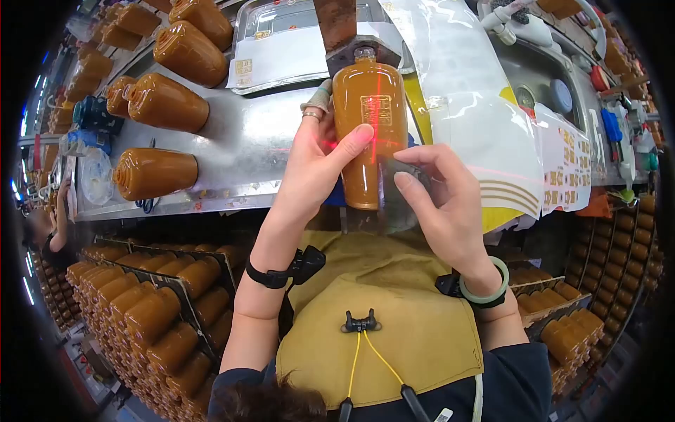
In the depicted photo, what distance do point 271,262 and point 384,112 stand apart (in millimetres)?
213

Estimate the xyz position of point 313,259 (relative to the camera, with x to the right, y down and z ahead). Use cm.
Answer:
(-4.3, 7.9, 29.9)

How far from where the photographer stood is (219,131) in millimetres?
343

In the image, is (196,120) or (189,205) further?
(189,205)

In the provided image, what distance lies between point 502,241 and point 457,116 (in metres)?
1.130

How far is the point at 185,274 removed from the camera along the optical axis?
1.604 feet

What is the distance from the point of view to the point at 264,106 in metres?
0.333

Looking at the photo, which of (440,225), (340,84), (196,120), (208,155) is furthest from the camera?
(208,155)

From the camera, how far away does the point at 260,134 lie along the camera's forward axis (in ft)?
1.119

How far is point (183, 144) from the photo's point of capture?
35.0 cm

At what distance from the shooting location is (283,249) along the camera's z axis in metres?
0.251

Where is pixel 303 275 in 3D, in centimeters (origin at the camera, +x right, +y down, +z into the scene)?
(-6.1, 10.5, 30.4)

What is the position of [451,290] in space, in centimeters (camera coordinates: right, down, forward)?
(15.8, 12.8, 27.3)

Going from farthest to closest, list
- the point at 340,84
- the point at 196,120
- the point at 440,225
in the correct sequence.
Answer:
the point at 196,120, the point at 340,84, the point at 440,225

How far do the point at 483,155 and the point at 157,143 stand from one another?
2.240 ft

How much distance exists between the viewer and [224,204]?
35.5cm

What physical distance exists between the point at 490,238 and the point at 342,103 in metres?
1.209

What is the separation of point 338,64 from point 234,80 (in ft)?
0.717

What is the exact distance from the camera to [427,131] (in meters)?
0.315

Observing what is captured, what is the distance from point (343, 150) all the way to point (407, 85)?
8.16 inches

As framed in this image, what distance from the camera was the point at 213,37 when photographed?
0.840ft

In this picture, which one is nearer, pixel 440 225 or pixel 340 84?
pixel 440 225

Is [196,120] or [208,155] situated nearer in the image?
[196,120]
